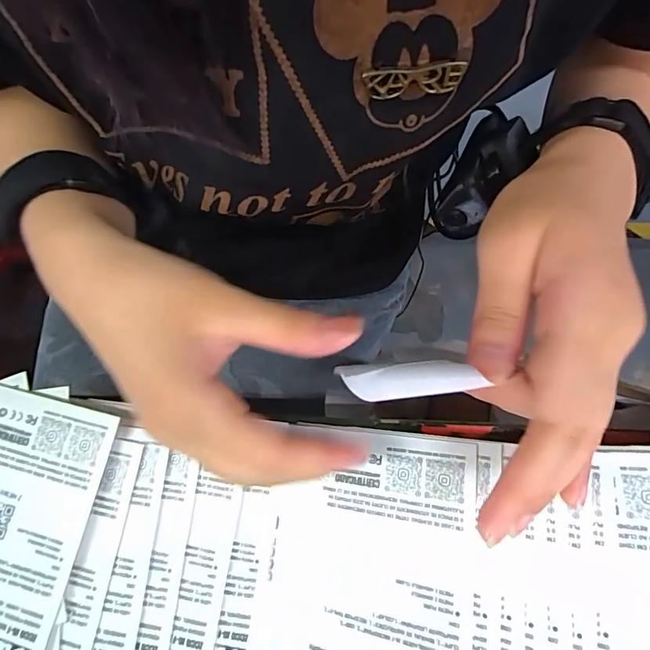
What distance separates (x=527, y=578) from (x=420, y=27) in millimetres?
205

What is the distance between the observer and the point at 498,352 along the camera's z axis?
0.14m

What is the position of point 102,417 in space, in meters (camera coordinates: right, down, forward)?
(-0.109, 0.045, 0.216)

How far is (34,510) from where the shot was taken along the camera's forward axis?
0.683ft

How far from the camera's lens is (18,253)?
66.0 centimetres

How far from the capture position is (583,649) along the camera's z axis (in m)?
0.17

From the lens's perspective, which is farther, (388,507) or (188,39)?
(388,507)

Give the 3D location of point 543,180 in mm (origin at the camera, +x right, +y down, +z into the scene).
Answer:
(83, -55, 168)

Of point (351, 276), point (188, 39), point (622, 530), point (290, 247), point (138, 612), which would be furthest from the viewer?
point (351, 276)

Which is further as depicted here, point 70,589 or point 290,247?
point 290,247

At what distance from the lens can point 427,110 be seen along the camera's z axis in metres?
0.17

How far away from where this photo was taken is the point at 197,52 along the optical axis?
0.15 meters

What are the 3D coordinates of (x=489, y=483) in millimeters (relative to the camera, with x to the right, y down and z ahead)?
(69, 67, 185)

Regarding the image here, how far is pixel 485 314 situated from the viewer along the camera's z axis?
149 millimetres

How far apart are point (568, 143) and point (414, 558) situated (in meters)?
0.18

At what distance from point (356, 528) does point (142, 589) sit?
10.4 cm

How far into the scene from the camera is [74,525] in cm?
20.4

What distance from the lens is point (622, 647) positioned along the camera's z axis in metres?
0.16

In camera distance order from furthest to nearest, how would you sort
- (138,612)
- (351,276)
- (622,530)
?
1. (351,276)
2. (138,612)
3. (622,530)

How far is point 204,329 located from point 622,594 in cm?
18.3

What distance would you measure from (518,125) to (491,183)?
1.15 inches

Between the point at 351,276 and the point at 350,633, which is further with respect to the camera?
the point at 351,276

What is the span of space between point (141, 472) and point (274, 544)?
74 mm
